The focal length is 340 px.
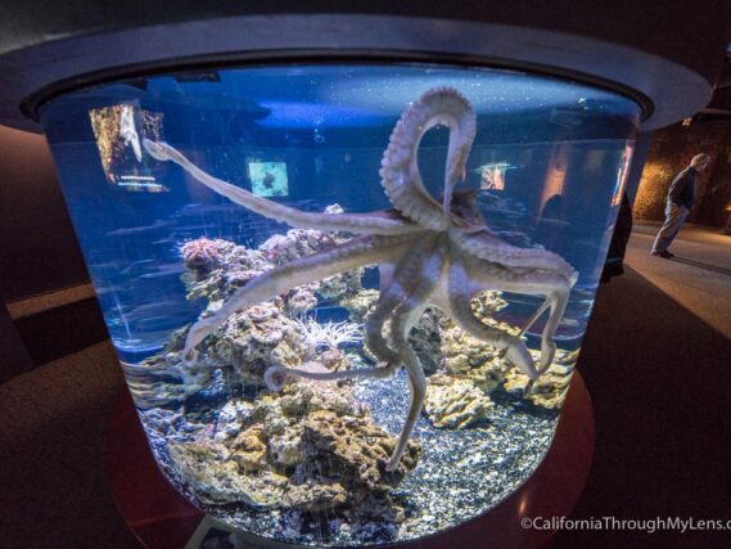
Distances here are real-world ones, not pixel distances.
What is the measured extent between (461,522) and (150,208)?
1.80m

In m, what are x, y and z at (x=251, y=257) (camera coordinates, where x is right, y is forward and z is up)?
(-0.72, 2.12, 0.10)

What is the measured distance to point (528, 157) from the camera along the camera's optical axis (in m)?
1.27

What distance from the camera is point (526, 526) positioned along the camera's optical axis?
1.36 meters

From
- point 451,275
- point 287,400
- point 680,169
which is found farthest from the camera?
point 680,169

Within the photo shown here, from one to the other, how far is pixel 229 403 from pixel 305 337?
0.57 meters

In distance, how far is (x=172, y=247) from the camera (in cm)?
163

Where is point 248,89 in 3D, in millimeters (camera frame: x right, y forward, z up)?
(-365, 1054, 578)

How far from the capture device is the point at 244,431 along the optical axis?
155cm

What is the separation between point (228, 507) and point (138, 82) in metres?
1.63

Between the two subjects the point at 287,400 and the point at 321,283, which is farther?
the point at 321,283

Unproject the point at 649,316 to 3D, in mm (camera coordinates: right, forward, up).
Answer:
(3265, 3815, -489)

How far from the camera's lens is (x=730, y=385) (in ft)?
8.87

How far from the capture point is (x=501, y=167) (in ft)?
4.24

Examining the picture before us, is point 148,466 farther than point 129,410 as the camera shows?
No

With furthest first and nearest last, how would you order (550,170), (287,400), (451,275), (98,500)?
(98,500) → (287,400) → (550,170) → (451,275)

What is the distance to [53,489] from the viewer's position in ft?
6.81

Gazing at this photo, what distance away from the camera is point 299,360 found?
1.94m

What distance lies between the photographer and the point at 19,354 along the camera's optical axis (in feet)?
10.6

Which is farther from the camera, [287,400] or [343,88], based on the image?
[287,400]

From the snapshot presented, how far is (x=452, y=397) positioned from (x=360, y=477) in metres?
0.76

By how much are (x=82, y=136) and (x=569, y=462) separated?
99.4 inches

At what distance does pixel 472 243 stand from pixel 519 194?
0.48 metres
